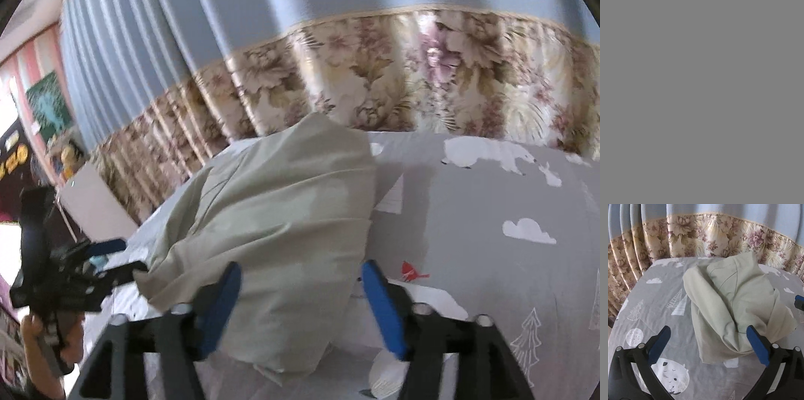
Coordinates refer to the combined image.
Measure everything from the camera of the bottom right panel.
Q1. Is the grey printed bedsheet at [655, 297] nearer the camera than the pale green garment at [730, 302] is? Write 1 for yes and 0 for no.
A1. 0

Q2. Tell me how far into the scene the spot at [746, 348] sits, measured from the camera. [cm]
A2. Roughly 11.8 cm from the viewpoint.

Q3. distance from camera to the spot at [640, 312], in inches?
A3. 8.8 in or so.

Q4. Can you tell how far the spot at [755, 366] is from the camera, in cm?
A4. Close to 14.2 cm.

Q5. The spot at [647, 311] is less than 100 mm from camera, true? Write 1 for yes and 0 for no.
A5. 0

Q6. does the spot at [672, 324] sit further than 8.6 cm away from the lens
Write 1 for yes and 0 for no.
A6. 1

